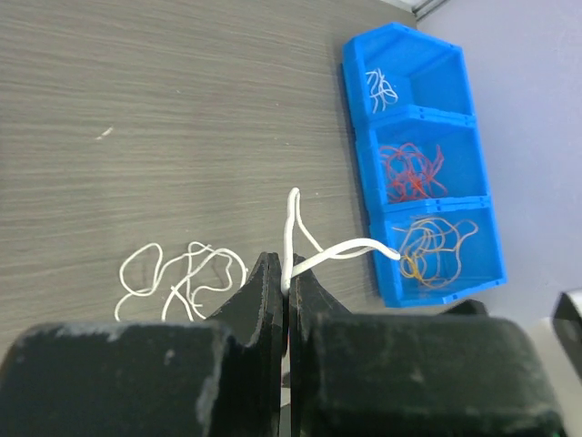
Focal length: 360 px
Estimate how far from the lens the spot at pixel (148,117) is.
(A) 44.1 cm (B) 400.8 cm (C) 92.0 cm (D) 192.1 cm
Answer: A
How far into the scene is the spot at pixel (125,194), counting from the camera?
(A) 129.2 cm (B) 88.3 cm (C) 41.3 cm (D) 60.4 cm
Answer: C
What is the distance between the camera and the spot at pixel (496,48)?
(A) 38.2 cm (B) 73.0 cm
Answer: B
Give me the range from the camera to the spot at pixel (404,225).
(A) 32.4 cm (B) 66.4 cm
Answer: B
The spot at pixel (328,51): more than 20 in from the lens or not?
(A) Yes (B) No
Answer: A
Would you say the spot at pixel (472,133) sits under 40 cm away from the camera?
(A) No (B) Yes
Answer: A
